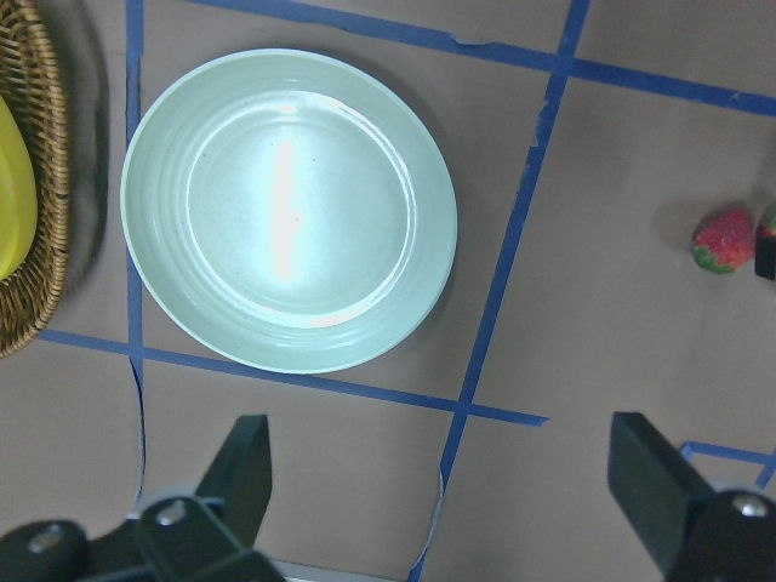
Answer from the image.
how much sideways and how much vertical for the gripper to target the plate at column 289, row 200
Reply in plain English.

8.2 centimetres to the left and 5.3 centimetres up in the gripper's frame.

How far is it, along the gripper's heading, from the fingertips to the plate at column 289, row 200? Tell me briefly.

Approx. 20.2 centimetres.

